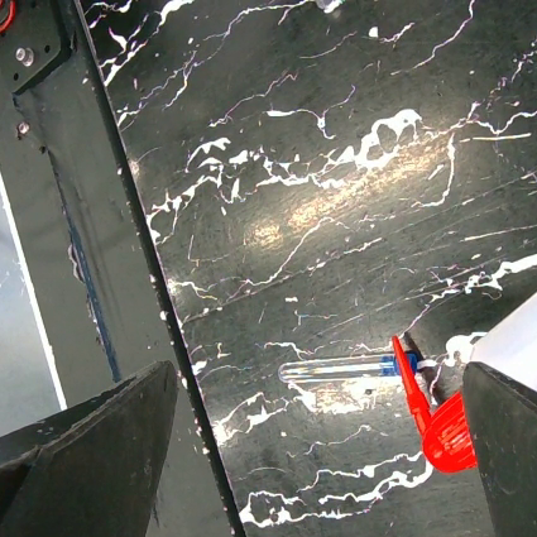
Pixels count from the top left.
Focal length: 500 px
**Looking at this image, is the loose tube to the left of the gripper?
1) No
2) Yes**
1

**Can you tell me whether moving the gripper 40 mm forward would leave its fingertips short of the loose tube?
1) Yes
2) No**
1

